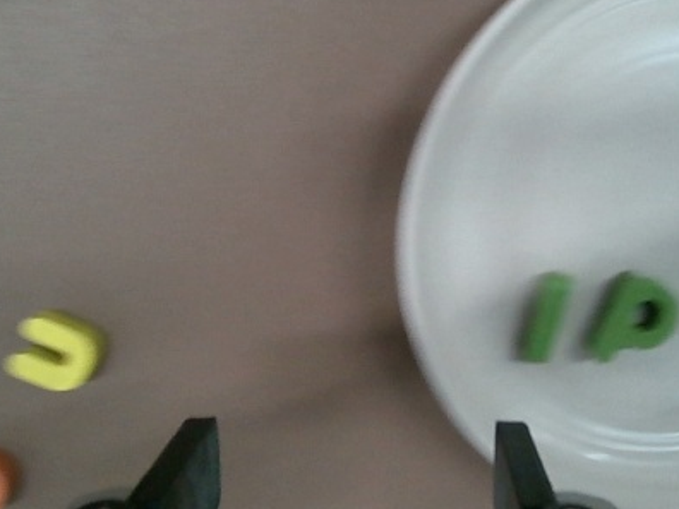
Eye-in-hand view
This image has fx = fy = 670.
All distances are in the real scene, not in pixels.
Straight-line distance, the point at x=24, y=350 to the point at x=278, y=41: 138 mm.
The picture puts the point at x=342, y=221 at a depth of 225 mm.
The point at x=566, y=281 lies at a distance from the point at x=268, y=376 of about 109 mm.
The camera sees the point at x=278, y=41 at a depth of 211 mm.
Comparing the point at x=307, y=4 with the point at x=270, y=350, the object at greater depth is the point at x=270, y=350.
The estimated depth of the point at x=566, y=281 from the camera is 219 mm.
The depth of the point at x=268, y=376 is 241 mm.
